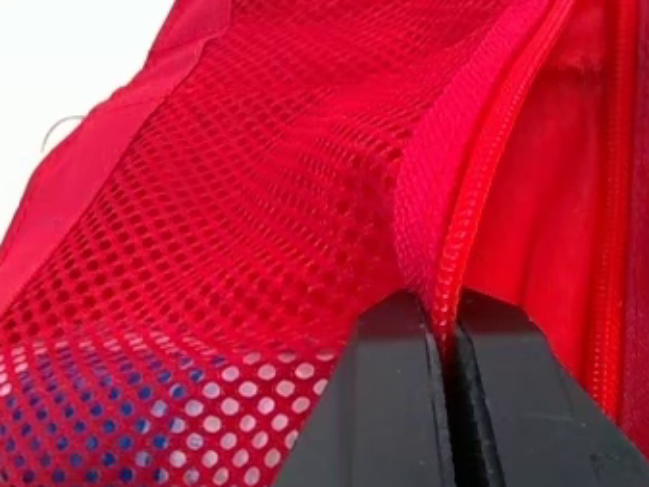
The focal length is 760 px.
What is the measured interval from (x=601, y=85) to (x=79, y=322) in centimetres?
11.2

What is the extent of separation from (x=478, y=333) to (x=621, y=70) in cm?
10.1

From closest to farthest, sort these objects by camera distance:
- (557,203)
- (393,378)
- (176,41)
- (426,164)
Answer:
(393,378) < (426,164) < (557,203) < (176,41)

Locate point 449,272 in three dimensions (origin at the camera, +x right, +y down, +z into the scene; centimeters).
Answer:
(1.5, 0.3, 8.7)

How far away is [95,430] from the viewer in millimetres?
112

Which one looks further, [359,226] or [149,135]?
[149,135]

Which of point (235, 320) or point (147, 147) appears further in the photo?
point (147, 147)

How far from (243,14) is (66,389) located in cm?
12.8

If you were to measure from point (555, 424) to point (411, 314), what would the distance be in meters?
0.023

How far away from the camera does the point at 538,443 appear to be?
63 mm

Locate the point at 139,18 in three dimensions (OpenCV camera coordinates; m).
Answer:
(-0.061, -0.074, 0.251)

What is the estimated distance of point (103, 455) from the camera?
11.0 cm

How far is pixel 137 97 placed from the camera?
19.7 cm

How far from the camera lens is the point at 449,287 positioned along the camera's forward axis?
8.5 centimetres

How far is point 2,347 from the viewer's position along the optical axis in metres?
0.133

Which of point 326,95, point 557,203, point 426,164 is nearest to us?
point 426,164

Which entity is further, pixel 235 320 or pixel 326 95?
pixel 326 95

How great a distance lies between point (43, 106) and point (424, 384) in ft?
0.650

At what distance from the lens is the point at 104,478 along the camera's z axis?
10.9 centimetres

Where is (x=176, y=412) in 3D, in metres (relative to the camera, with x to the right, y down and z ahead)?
(-0.021, 0.025, 0.110)

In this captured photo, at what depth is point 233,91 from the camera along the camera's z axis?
18.1cm

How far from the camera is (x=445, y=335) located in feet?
0.265

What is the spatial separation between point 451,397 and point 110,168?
117 millimetres
